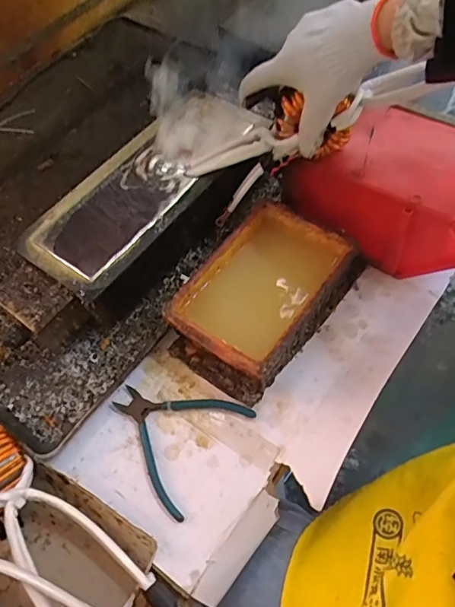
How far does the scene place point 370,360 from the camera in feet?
1.672

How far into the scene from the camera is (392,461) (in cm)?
123.8

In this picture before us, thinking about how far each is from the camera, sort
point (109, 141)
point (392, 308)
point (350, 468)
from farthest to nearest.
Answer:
point (350, 468) → point (109, 141) → point (392, 308)

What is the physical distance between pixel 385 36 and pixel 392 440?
1.128 metres

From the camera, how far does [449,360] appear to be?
1.396 m

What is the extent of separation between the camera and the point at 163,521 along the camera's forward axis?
0.446 meters

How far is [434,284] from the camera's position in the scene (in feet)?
1.826

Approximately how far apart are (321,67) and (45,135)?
1.737 ft

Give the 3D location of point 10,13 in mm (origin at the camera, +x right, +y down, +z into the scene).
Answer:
(-394, -526, 843)

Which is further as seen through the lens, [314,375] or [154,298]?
[154,298]

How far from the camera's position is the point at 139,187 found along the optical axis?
1.872ft

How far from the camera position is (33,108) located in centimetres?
84.1

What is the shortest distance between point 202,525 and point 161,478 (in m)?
0.061

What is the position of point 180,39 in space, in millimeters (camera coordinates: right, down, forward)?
(-94, -532, 935)

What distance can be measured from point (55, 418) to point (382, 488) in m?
0.366

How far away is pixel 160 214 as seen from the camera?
54.4 cm

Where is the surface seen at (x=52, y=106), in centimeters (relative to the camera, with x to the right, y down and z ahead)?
(-31.3, -35.2, 83.3)

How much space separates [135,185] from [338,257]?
26.3 cm

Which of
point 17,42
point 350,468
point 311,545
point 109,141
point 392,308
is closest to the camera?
point 311,545

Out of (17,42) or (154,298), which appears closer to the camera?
(154,298)

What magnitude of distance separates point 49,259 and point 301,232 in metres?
0.293

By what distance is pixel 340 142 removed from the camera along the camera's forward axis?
49.5 centimetres

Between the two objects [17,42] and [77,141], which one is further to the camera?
[17,42]
